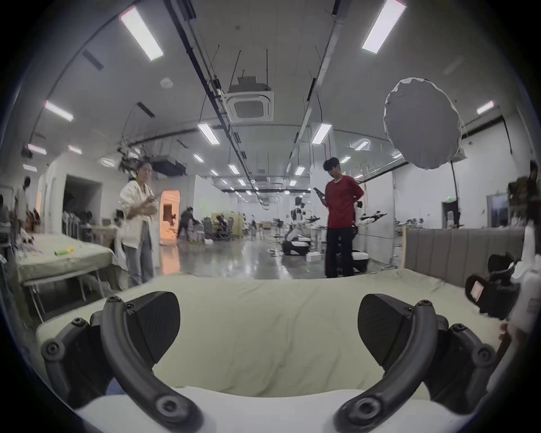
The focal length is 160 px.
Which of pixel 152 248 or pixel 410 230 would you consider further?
pixel 152 248

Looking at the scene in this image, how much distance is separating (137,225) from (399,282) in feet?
6.78

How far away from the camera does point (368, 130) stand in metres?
5.95

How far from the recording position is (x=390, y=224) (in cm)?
240.9

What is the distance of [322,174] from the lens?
6.38 meters

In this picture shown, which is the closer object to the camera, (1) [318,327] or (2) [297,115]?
(1) [318,327]

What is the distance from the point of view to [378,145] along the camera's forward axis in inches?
268.73

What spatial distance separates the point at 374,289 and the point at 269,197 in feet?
25.33

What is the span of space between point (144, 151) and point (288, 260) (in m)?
7.48

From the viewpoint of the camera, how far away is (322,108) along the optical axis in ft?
16.48

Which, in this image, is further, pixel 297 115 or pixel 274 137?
pixel 274 137

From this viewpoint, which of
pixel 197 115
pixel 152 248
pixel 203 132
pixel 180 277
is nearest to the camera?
pixel 180 277

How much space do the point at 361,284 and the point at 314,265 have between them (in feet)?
7.67

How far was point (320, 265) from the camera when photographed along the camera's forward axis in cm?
312.9

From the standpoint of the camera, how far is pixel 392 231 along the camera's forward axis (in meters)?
2.35

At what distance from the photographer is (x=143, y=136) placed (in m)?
5.64

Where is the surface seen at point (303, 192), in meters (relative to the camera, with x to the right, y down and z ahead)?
(1.726, -1.281, 8.261)

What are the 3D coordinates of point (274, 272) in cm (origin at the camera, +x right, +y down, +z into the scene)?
(7.2, 99.2, 275.2)

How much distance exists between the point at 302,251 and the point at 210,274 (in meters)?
2.40

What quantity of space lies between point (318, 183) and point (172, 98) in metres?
6.63

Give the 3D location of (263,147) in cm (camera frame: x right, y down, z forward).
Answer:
(-36.8, -367.6, 793.6)

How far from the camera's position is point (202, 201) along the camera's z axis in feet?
24.18

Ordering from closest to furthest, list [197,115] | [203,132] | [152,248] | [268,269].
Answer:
[152,248]
[268,269]
[203,132]
[197,115]
